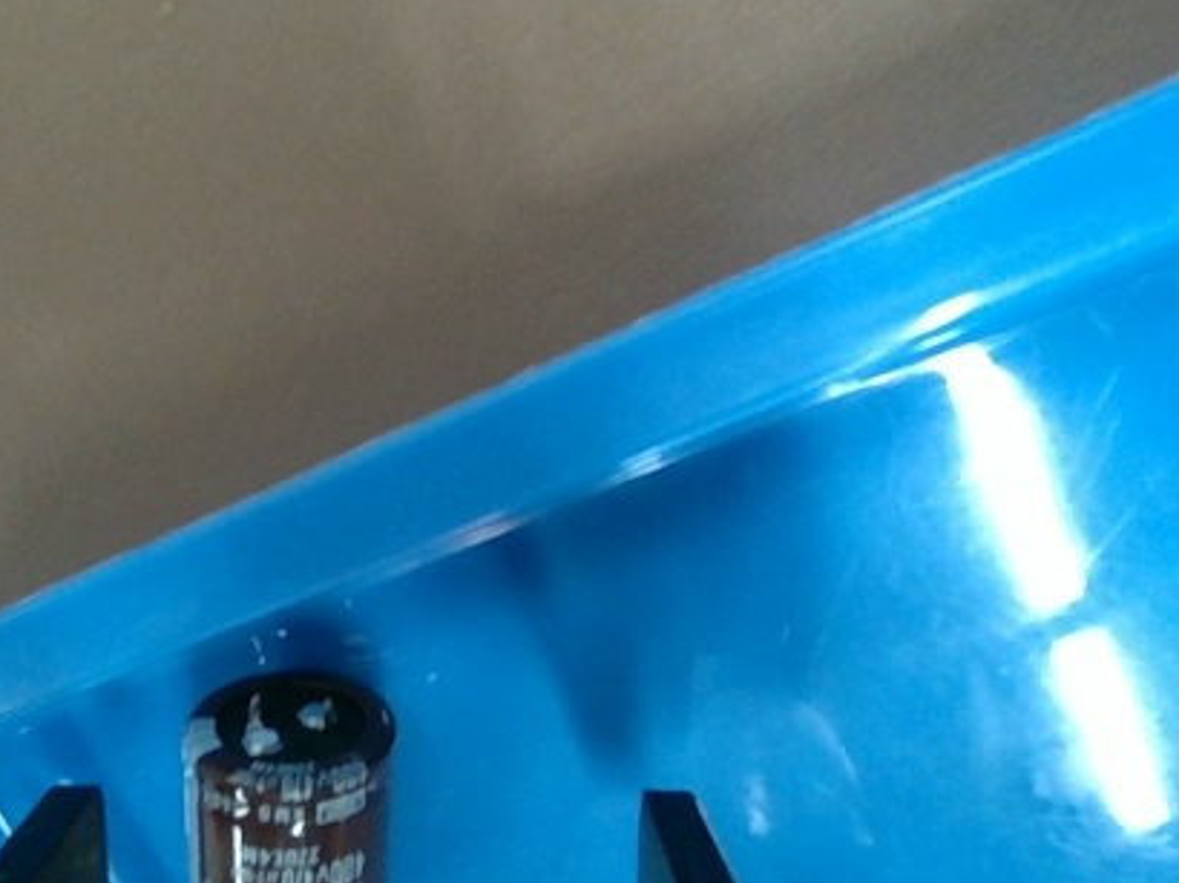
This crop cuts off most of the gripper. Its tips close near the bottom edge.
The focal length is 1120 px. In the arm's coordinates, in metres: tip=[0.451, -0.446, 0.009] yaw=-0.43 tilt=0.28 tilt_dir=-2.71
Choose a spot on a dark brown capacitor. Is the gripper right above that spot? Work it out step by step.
Dark brown capacitor: at (288, 872)
Spot straight below the gripper: (370, 868)
Gap right in the image ~ -0.007 m
Gap up in the image ~ 0.009 m
Image right, in the arm's axes = (cos(yaw), sin(yaw)) = (cos(-0.43), sin(-0.43)) = (0.909, -0.417)
Image up, in the arm's axes = (-sin(yaw), cos(yaw)) = (0.417, 0.909)
Move = gap right * image right + gap up * image up = -0.007 * (0.909, -0.417) + 0.009 * (0.417, 0.909) = (-0.003, 0.011) m
New position = tip + move = (0.451, -0.446) + (-0.003, 0.011) = (0.448, -0.435) m
Length of the move = sqrt((-0.003)**2 + 0.011**2) = 0.011 m
Lined up (within 0.02 m)? 0.011 < 0.02, so yes
